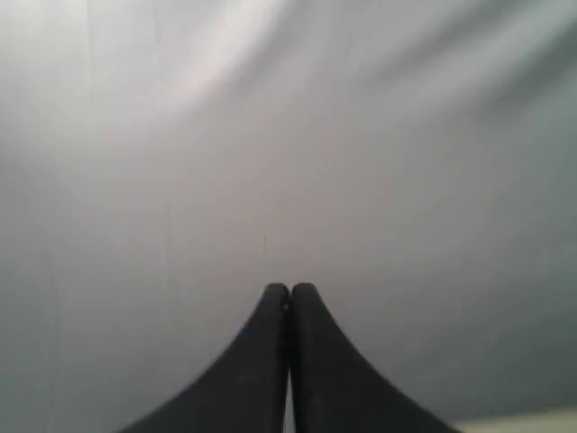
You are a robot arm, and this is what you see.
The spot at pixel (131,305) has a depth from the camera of 73.8 cm.
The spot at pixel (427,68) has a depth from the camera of 74.2 cm.
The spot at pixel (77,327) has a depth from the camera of 73.5 cm.
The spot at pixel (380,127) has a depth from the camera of 73.5 cm.
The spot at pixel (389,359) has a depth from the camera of 77.3 cm.
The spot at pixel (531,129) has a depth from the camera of 73.9 cm.
